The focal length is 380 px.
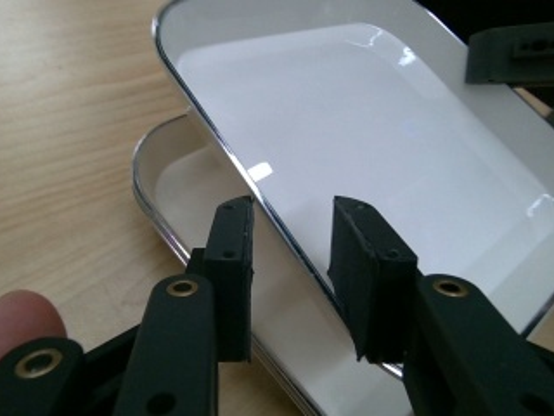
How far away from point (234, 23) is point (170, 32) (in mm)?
35

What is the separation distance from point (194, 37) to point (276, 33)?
4.7 centimetres

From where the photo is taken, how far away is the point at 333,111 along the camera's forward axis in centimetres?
18.4

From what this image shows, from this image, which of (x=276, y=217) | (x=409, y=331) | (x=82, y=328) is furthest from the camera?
(x=82, y=328)

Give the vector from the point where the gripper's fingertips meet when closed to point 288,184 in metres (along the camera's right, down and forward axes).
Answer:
(0.000, -0.017, 0.045)

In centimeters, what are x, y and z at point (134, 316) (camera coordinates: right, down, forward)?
(-5.1, 3.9, 13.2)

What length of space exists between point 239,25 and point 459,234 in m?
0.141

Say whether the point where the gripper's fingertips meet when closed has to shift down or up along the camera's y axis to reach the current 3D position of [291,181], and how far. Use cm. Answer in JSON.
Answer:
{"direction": "up", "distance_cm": 1.9}

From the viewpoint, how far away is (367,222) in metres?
0.089

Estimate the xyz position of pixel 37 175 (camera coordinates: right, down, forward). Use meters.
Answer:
(-0.100, -0.013, 0.152)

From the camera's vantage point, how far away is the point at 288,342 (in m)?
0.141

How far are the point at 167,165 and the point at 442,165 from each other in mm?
131

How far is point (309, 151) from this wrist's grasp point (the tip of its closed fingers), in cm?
6.6

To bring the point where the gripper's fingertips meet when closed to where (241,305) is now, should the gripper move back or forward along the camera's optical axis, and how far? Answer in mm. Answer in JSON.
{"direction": "back", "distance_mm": 40}

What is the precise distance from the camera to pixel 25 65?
185 millimetres

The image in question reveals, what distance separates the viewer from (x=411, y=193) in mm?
174

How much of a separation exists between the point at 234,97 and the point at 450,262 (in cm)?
11.9

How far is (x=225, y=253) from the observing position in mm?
75

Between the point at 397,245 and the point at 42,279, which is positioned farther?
the point at 42,279

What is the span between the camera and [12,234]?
0.135 meters

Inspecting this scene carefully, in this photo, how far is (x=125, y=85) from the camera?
0.197m

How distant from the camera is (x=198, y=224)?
0.513 ft

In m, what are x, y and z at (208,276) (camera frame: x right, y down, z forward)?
(-0.013, 0.013, 0.073)

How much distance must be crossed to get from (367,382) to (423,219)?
0.075 m

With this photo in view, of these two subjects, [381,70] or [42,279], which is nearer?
[42,279]

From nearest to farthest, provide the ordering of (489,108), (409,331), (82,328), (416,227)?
(409,331), (82,328), (416,227), (489,108)
